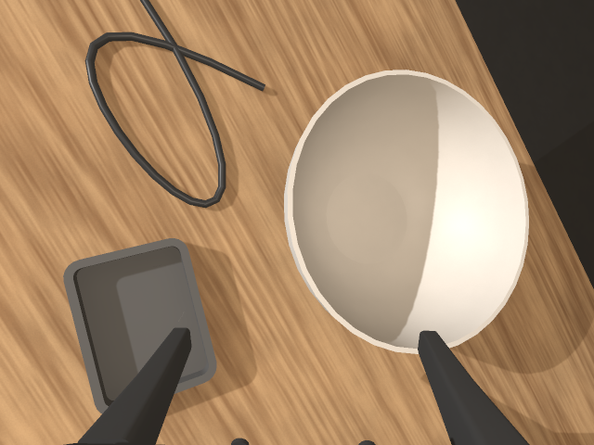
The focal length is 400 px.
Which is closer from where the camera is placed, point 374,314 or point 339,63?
point 374,314

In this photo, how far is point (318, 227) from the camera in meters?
0.29

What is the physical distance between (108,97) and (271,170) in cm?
11.5

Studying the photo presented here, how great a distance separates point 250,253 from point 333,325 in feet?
0.27

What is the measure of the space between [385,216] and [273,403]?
0.521 ft

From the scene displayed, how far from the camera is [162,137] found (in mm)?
264

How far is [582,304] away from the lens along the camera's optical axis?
1.246 feet

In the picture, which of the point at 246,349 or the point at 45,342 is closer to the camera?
the point at 45,342

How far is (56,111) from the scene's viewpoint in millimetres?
244

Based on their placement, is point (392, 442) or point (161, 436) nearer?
point (161, 436)

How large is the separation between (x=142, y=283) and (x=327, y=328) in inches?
5.18

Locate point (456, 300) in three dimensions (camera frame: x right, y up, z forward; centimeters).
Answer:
(11.1, -5.5, 28.0)

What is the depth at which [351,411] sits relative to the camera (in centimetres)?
29.2

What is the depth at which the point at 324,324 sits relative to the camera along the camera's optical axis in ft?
0.95

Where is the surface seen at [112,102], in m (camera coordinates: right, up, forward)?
(-0.118, 0.077, 0.256)

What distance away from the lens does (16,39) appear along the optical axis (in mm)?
240

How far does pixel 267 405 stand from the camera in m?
0.27
